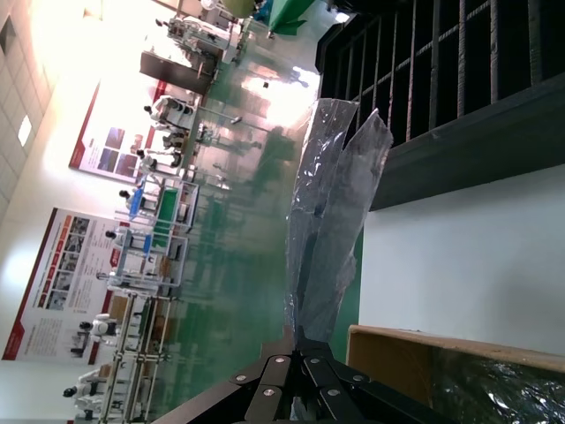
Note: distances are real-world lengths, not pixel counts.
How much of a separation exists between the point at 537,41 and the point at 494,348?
0.934 ft

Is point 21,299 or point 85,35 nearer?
point 21,299

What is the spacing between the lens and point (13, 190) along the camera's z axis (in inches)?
237.47

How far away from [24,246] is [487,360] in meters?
7.308

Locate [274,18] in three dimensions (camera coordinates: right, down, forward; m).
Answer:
(-0.027, -0.990, 1.773)

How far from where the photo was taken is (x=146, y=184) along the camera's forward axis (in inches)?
249.36

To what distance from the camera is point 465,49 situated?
39.6 cm

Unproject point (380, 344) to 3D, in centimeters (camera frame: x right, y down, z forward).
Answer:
(12.3, 16.3, 42.1)

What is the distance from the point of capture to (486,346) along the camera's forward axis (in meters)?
0.304

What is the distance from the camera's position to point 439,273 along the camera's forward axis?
0.505 m

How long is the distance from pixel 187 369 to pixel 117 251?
2924 millimetres

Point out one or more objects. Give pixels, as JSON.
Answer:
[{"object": "bag", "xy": [332, 211]}]

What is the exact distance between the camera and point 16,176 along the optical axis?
599.1 cm

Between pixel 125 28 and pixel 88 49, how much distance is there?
83.5 centimetres

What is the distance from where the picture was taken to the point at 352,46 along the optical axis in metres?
0.646

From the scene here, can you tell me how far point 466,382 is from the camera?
0.400 meters

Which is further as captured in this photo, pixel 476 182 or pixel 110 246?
pixel 110 246

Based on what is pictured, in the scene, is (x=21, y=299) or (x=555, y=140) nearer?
(x=555, y=140)
